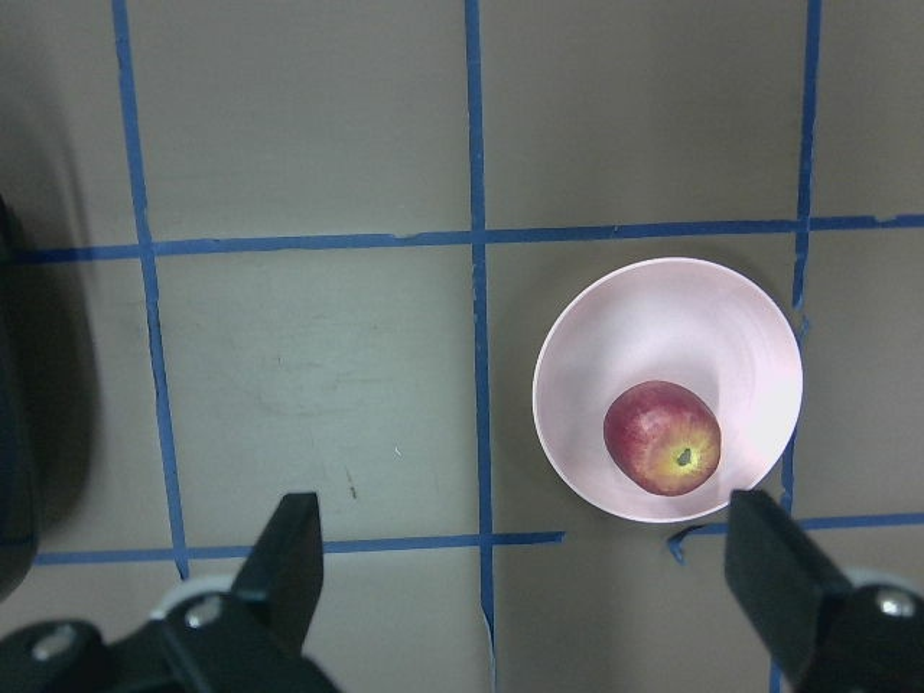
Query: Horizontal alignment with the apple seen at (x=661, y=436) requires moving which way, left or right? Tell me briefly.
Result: Right!
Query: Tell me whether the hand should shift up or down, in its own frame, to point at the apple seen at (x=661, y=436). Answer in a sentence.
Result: The gripper should go down.
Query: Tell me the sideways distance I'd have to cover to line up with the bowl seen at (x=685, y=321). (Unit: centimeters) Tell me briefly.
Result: From here, 14 centimeters to the right.
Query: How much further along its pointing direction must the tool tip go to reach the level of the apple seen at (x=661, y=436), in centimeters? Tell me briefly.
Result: About 28 centimeters.
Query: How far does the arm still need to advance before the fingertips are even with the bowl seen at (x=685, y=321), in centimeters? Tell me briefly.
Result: The bowl seen at (x=685, y=321): 35 centimeters.
